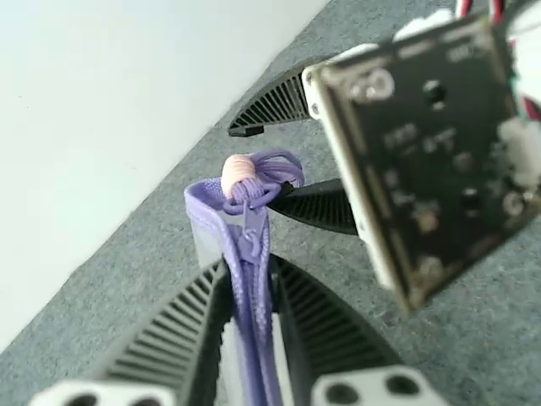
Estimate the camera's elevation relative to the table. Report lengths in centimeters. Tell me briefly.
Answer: The camera is at 30.1 centimeters.
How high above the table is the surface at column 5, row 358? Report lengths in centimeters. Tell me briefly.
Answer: Its height is 0.0 centimeters.
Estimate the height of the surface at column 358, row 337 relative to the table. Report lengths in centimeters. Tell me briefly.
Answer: It's 21.3 centimeters up.
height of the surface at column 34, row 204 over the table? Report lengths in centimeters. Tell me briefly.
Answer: It's 10.2 centimeters up.
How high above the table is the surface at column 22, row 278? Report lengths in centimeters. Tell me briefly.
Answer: It's 4.9 centimeters up.
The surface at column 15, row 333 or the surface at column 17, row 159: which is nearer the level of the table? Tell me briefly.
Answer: It's the surface at column 15, row 333.
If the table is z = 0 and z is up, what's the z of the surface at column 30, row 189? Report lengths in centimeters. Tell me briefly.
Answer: Its height is 11.7 centimeters.
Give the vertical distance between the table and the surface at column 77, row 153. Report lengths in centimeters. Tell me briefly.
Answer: Its height is 10.8 centimeters.
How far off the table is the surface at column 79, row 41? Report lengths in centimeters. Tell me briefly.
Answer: Its height is 19.1 centimeters.
